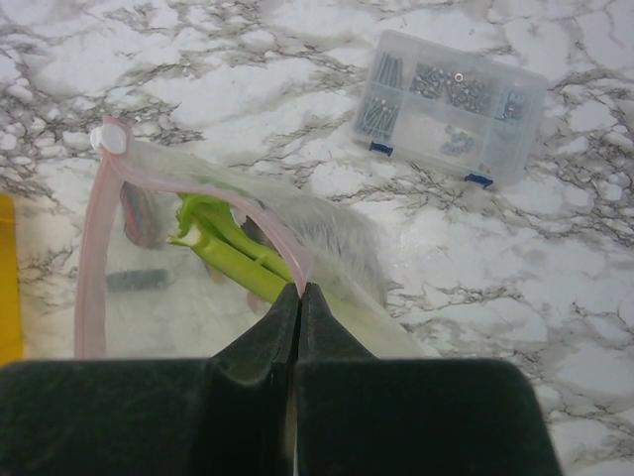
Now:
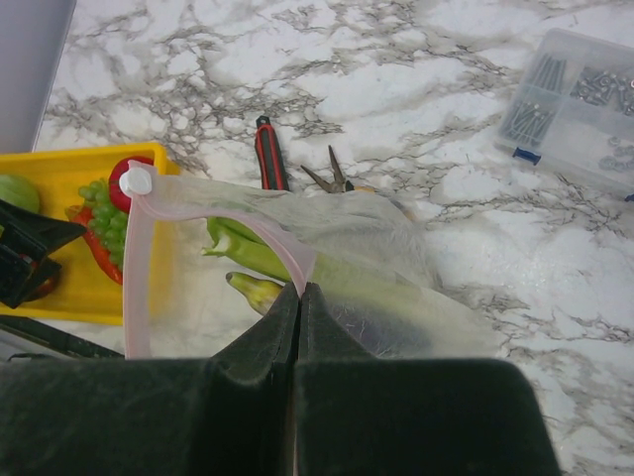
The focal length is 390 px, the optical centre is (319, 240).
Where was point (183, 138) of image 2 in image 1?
[14, 160]
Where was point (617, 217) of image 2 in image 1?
[461, 195]
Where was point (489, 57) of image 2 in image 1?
[336, 56]
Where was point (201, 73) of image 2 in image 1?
[24, 82]
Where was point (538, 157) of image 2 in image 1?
[390, 149]
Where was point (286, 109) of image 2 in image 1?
[137, 119]
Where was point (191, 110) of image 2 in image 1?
[19, 126]
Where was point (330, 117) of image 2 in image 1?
[188, 124]
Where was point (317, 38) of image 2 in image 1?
[161, 39]
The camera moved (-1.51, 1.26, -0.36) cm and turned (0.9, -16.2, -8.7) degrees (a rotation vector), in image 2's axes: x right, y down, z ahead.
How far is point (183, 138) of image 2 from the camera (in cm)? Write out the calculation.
Same point in image 1: (14, 160)
Lens distortion: small
With the camera's turn undone = (14, 160) rotated by (-0.9, 16.2, 8.7) degrees = (175, 147)
Disparity in y = 147 - 138 = 9 px, too small to triangulate
Depth ~ 58.6 cm
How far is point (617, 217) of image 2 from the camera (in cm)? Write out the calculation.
Same point in image 1: (461, 195)
Lens distortion: small
With the camera's turn undone = (461, 195) rotated by (-0.9, 16.2, 8.7) degrees = (610, 229)
Disparity in y = 229 - 217 = 12 px
Pixels from centre = 229 - 240 = -11 px
Depth = (focal length * move down - pixels from centre * move ahead) / disparity = (390 * 1.26 - (-11) * (-0.36)) / 12 = (491.4 - 3.96) / 12 = 487.44 / 12 = 40.6 cm
